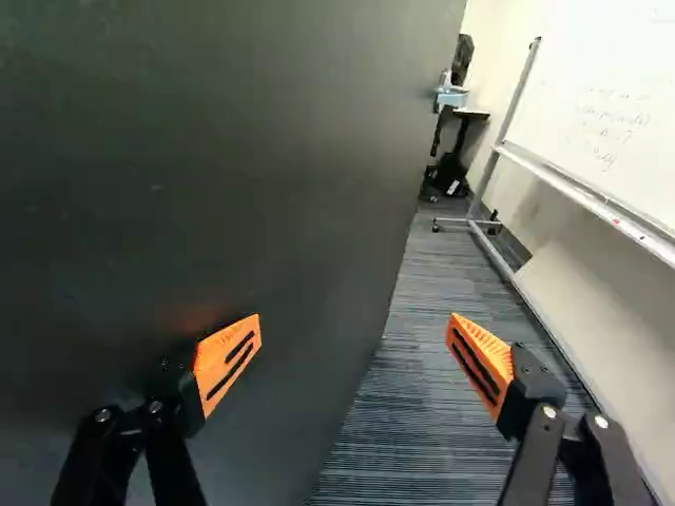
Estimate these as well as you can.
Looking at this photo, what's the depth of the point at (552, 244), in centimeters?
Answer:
approx. 136.7 centimeters
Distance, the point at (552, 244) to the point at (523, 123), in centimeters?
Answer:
approx. 71.7 centimeters
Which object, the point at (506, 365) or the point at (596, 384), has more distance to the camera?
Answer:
the point at (596, 384)
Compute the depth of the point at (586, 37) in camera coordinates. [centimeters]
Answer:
approx. 105.8 centimeters
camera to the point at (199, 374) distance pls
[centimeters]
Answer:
approx. 12.1 centimeters
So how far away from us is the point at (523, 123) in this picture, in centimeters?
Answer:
approx. 145.1 centimeters
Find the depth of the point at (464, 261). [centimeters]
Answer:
approx. 174.7 centimeters
